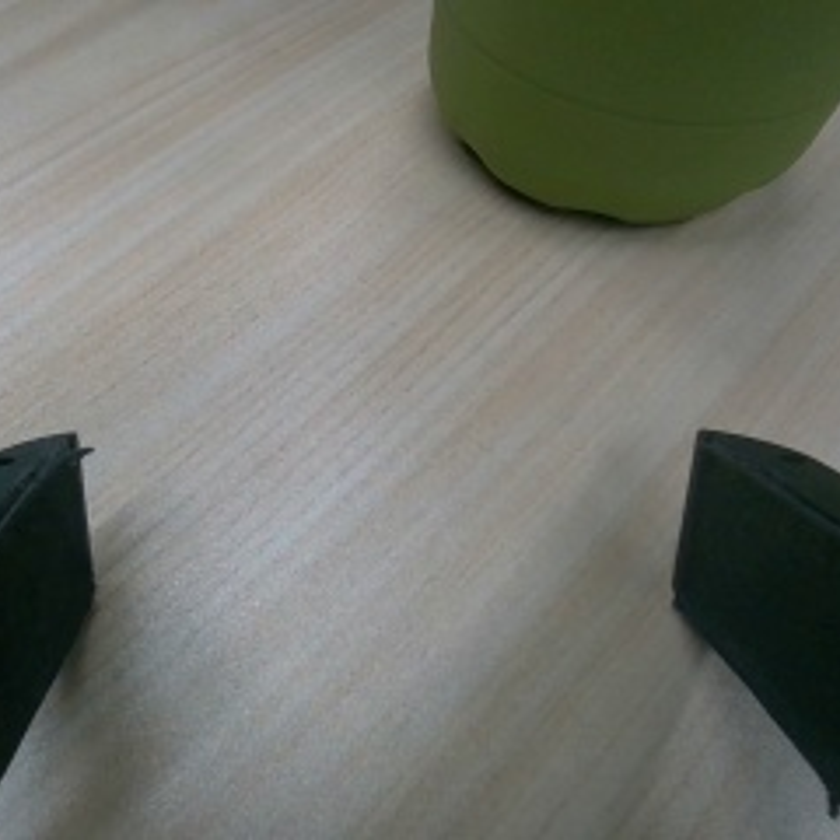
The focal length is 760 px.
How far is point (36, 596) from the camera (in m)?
0.08
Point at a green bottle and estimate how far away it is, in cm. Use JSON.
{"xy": [649, 106], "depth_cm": 11.1}
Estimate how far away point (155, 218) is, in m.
0.14
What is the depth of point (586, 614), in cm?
10.2
